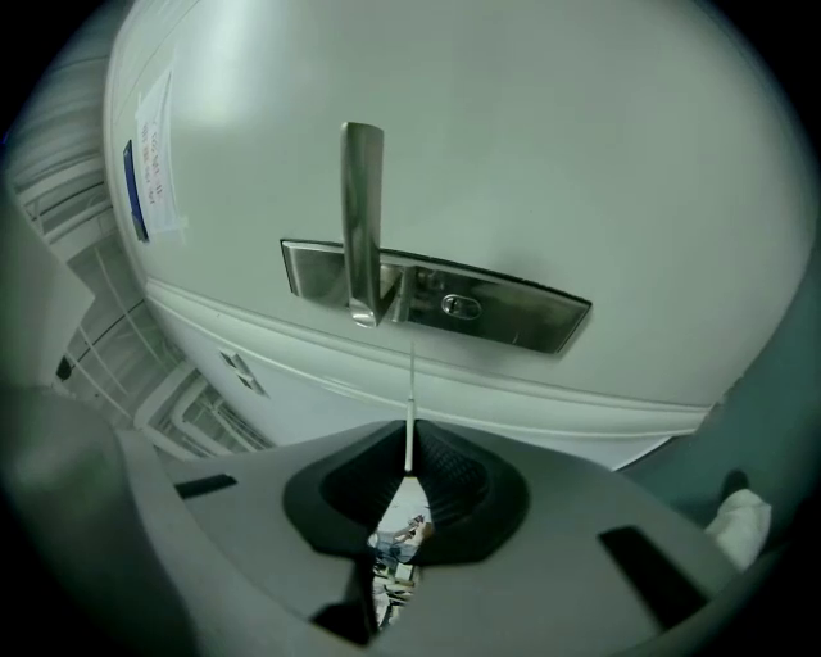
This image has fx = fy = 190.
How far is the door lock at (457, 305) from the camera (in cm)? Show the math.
Physical span ≈ 3.8 cm
Edges: (442, 302), (482, 312)
Span in pixels = √((482 - 442)² + (312 - 302)²) = 41 px
Distance from the camera = focal length × physical span / span in pixels = 190 × 3.8 / 41 = 17.6 cm
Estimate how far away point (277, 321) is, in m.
0.264
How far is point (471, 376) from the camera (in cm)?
24.4
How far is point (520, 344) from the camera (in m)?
0.187
